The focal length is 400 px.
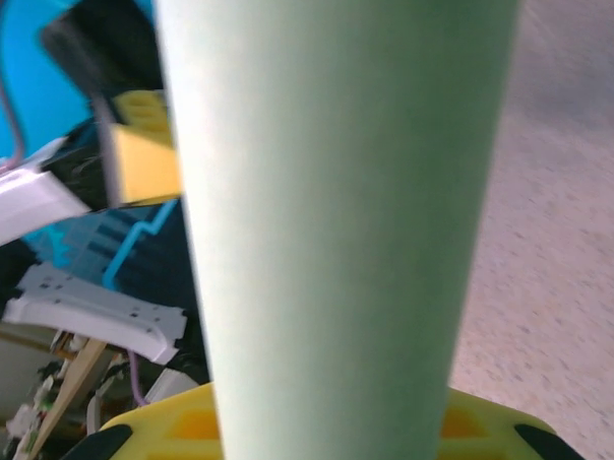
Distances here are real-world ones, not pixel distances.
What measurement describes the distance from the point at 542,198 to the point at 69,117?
26.42 inches

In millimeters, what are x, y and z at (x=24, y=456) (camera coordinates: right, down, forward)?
(-1434, 1154, 2018)

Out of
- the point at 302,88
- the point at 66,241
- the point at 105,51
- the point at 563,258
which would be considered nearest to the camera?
the point at 302,88

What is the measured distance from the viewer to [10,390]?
2.328 meters

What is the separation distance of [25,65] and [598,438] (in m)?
0.770

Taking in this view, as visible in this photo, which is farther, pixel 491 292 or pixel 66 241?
pixel 66 241

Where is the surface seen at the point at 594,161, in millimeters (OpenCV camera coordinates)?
(249, -59, 337)

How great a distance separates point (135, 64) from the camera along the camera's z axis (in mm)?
269

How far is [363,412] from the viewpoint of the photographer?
5.2 centimetres

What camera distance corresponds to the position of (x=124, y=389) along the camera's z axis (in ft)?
8.725

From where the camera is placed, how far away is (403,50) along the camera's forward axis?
0.136 ft

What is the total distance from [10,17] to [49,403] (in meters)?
2.248

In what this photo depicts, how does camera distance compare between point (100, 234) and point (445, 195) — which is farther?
point (100, 234)

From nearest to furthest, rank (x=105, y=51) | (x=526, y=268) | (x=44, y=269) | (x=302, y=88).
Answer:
(x=302, y=88) → (x=105, y=51) → (x=526, y=268) → (x=44, y=269)

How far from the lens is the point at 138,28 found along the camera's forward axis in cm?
26.6

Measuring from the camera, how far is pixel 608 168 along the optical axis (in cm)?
32.4

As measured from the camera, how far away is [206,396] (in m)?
0.072

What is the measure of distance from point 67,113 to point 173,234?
0.300m

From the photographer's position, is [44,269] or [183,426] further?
[44,269]

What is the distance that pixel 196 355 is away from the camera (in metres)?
0.528

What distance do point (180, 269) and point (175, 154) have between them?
0.756 meters

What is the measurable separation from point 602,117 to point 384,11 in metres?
0.412

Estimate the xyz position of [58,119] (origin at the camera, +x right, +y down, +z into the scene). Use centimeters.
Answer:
(-39.0, -17.4, 62.8)
